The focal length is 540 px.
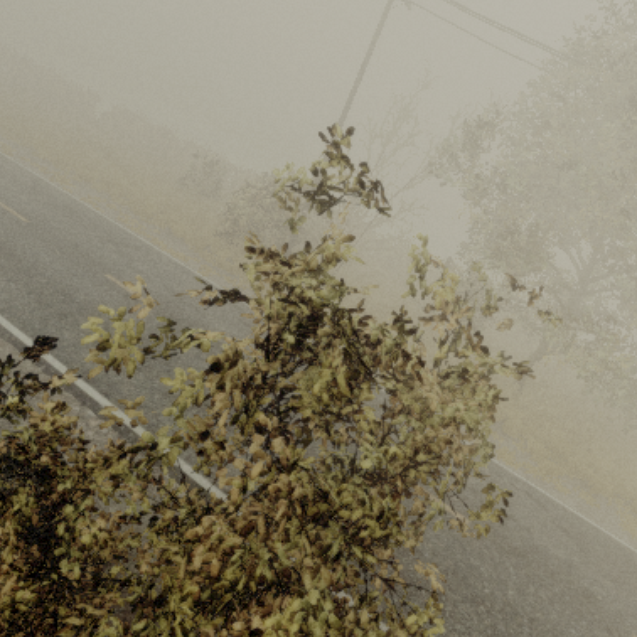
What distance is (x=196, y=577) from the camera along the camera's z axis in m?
4.90

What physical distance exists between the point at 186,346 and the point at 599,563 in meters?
11.2

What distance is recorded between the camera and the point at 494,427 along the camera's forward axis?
648 inches

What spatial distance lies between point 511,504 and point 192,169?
23.8 meters

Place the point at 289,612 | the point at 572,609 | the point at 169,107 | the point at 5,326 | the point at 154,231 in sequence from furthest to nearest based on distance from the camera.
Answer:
the point at 169,107
the point at 154,231
the point at 5,326
the point at 572,609
the point at 289,612

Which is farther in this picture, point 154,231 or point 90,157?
point 90,157

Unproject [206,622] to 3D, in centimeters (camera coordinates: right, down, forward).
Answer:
(-95, 267, 485)

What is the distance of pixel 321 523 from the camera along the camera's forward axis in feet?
18.6

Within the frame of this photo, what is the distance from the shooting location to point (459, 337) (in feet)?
22.8

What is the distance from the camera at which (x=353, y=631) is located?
16.7ft

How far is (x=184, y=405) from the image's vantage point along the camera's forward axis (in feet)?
15.5

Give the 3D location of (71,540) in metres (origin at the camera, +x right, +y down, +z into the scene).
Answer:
(-2.12, 1.94, 4.97)

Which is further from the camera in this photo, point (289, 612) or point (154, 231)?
point (154, 231)

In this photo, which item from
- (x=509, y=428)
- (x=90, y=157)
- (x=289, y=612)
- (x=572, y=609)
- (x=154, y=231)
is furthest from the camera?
(x=90, y=157)

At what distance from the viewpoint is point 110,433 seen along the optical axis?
10.0 meters

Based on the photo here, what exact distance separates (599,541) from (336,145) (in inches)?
471

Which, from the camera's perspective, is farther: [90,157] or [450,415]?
[90,157]

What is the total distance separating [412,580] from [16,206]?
52.9 feet

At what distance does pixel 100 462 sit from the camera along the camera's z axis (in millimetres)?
4502

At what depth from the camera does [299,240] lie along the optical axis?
86.0ft

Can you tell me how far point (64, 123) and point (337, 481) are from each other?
111ft
